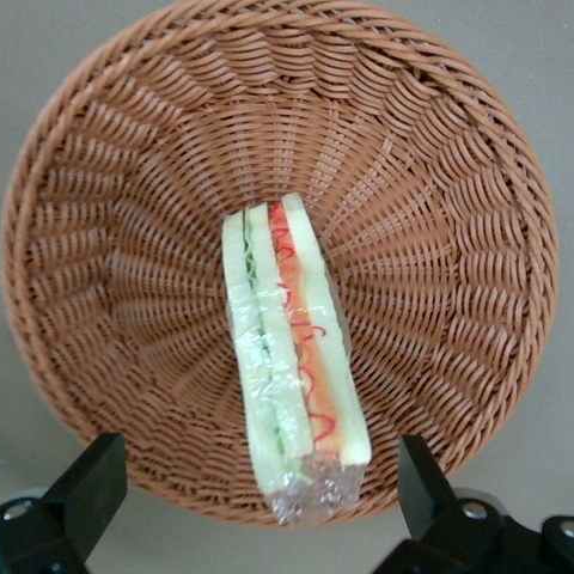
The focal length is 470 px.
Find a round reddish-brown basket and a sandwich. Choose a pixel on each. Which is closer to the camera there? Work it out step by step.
Round reddish-brown basket: pixel (129, 238), depth ≈ 28.3 cm
Sandwich: pixel (289, 358), depth ≈ 20.6 cm
Depths: 20.6 < 28.3
Closer: sandwich
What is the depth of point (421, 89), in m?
0.223
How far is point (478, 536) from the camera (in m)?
0.096
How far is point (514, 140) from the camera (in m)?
0.218
